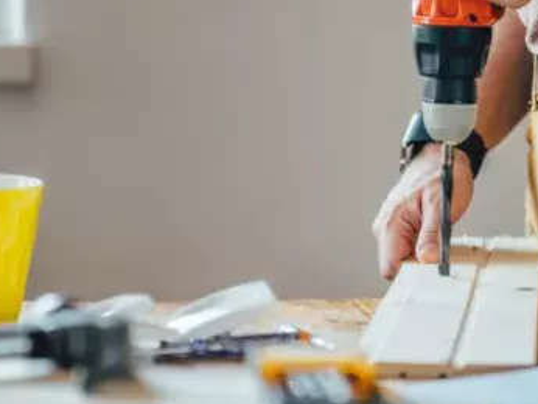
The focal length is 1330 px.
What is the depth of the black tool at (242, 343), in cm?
83.2
